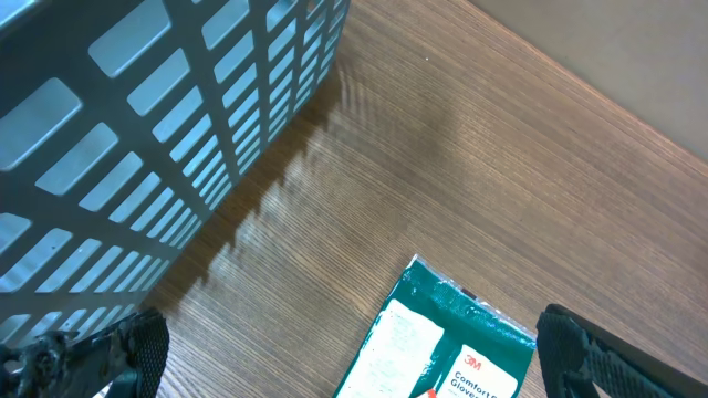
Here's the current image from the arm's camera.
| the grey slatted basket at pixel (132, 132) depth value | 13.0 centimeters |
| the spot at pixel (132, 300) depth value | 23.7 centimeters |
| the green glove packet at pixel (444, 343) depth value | 30.3 centimeters |
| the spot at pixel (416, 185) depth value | 36.0 centimeters |
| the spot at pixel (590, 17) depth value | 37.9 centimeters |
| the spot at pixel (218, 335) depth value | 29.5 centimeters |
